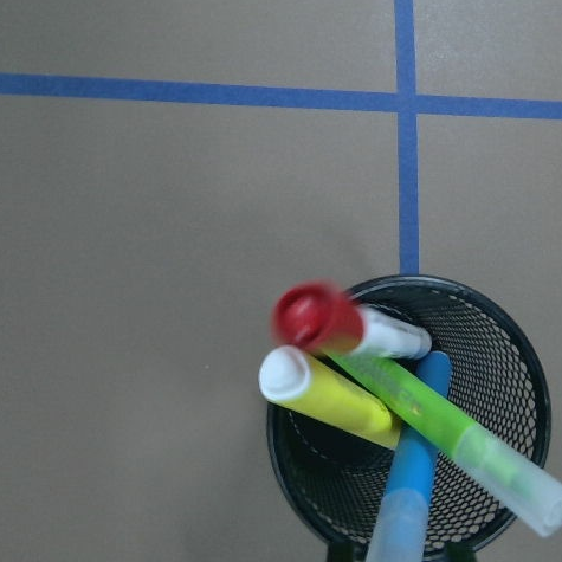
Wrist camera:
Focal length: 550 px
Q: In top-left-origin pixel coordinates, is the y of the blue pen at (398, 537) minus the y of the red cap at (317, 316) positive or negative?
A: positive
Q: Which of the blue pen at (398, 537) or the yellow pen at (296, 381) does not have the other one to its right, from the camera's view?
A: the blue pen
Q: To set a cup down as far from the blue pen at (398, 537) as possible, which side of the image should it go on, right or left?
A: left
Q: Scanning the photo from the right edge inward, does the yellow pen at (296, 381) show up earlier than the green pen at (519, 484)?
A: no
Q: Which way would a fan aimed from the red cap at (317, 316) at the green pen at (519, 484) push the air, right or left as seen by the camera?
A: right
